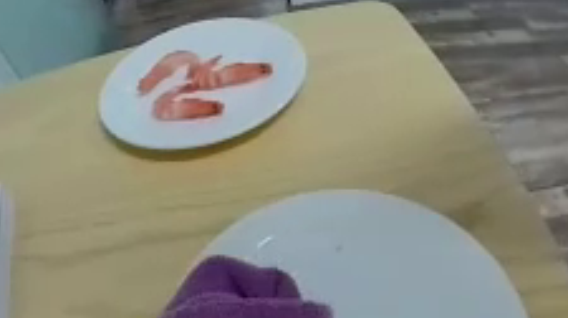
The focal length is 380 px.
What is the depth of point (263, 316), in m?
0.101
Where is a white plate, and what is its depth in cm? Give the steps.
Position in the image: (233, 36)
Endpoints: (105, 123), (300, 45)
Apparent span = sqrt((300 - 105)**2 + (123 - 45)**2) = 210 px
Physical span ~ 15.2 cm
Distance from the camera = focal length * physical span / apparent span = 380 * 15.2 / 210 = 27.5 cm
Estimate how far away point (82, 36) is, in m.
1.394
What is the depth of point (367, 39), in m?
0.276
